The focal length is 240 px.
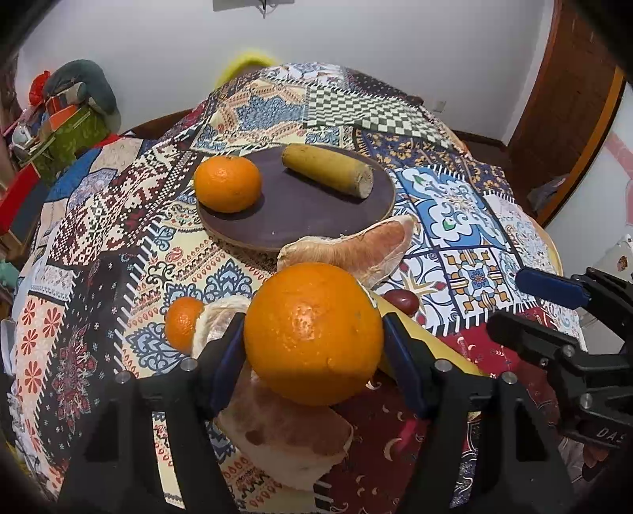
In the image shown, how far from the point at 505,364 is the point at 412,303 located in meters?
0.095

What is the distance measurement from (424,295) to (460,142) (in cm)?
53.7

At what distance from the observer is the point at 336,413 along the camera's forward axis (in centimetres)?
11.2

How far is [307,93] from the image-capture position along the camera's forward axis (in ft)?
1.384

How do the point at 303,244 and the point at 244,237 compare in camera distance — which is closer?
the point at 303,244

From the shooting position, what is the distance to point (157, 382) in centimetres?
6.1

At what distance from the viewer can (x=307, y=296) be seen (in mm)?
92

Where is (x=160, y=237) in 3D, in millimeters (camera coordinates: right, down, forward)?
(-142, -16, 187)

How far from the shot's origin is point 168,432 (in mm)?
42

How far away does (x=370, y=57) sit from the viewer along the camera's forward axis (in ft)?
3.418

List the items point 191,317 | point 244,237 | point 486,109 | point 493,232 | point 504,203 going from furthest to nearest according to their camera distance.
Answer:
point 486,109 > point 504,203 > point 493,232 > point 244,237 > point 191,317

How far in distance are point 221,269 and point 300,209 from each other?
3.62 inches

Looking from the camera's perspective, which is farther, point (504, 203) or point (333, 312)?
point (504, 203)

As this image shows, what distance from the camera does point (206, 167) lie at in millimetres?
190

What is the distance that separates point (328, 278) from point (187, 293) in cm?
12.6

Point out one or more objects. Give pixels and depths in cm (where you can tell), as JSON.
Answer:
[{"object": "brown door", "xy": [570, 106]}, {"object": "dark round plate", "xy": [301, 209], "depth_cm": 22.5}, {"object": "small mandarin", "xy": [182, 324], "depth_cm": 12.6}, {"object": "pomelo segment", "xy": [356, 247], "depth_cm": 16.6}]

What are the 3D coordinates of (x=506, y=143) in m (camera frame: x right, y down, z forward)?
(1.747, -1.024, 1.547)

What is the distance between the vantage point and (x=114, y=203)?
22.0cm
